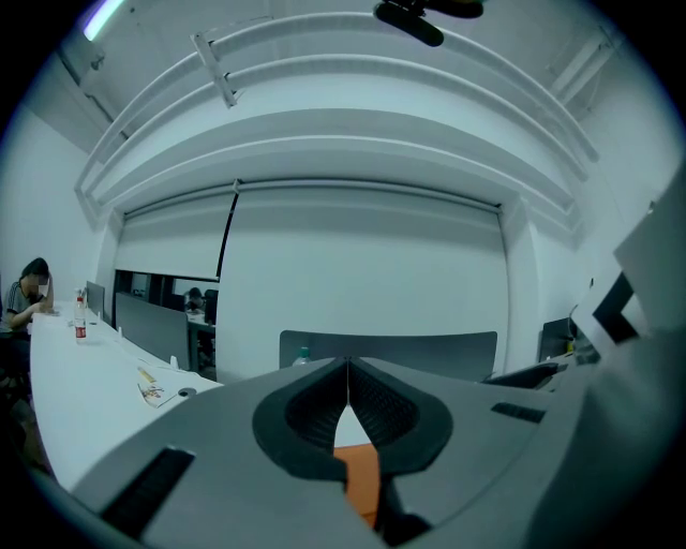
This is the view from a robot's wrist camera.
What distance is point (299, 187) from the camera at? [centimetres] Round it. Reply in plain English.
The camera sees point (299, 187) at a depth of 89 centimetres.
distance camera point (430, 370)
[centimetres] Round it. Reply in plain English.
The camera sees point (430, 370) at a depth of 48 centimetres.
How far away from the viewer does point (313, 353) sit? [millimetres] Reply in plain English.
The camera sees point (313, 353) at a depth of 482 millimetres.
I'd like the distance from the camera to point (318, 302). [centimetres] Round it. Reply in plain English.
Point (318, 302) is at a depth of 79 centimetres.
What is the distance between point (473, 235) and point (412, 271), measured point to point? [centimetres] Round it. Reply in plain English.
Point (473, 235) and point (412, 271) are 51 centimetres apart.
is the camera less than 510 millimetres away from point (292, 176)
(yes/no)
no
